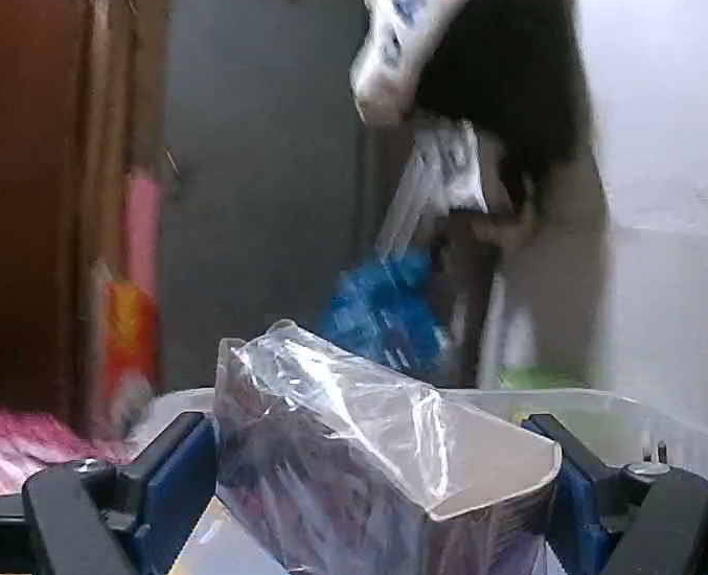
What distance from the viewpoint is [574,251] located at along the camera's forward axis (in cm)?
150.0

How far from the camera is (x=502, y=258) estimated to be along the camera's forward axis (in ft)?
5.848

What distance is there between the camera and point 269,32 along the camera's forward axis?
8.784 feet

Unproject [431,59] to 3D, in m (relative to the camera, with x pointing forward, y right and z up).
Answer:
(1.349, 0.138, 0.407)

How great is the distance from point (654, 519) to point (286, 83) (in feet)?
9.035

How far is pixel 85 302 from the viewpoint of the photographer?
8.174 ft

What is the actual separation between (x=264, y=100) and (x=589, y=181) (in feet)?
5.063

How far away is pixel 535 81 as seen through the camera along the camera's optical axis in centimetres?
143.7

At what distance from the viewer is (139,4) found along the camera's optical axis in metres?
2.680

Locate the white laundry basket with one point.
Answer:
(701, 437)

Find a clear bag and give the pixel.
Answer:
(381, 515)

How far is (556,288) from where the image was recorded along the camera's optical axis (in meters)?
1.564

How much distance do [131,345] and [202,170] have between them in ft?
2.143

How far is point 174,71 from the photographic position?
102.01 inches

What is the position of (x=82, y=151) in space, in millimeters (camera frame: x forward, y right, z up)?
(2500, -921, 455)

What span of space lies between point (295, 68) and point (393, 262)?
1.127 m

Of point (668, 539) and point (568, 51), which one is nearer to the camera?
point (668, 539)

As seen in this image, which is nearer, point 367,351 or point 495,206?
point 495,206
